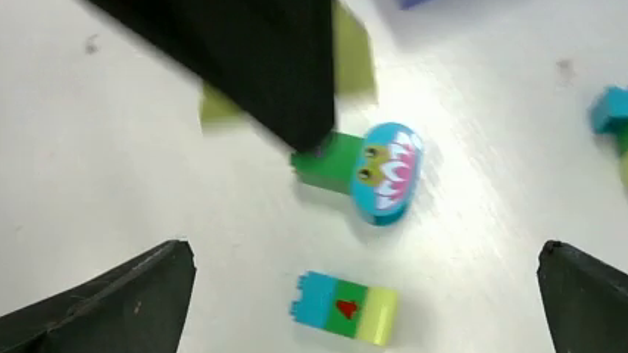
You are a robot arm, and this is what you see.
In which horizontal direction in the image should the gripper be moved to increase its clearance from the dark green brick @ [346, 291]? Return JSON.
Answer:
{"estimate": "right"}
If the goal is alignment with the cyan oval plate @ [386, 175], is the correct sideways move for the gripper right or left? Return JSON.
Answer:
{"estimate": "right"}
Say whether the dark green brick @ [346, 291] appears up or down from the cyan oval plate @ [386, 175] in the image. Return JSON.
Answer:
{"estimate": "down"}
